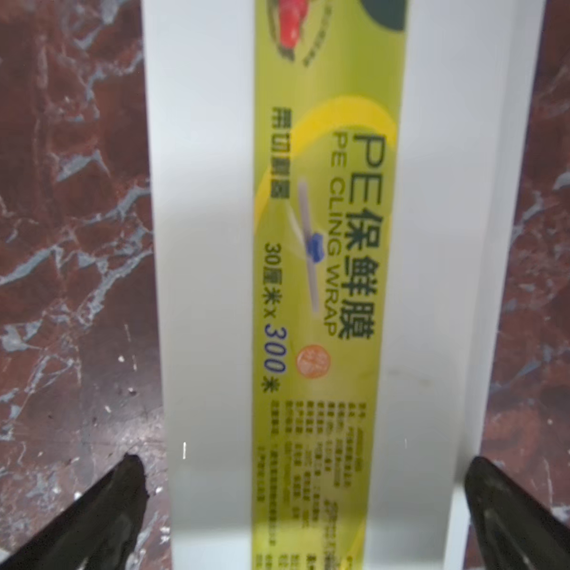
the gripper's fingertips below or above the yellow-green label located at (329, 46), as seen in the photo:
below
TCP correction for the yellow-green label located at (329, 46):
right: 0.5 centimeters, up: 10.0 centimeters
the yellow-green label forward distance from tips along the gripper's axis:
1.9 centimeters
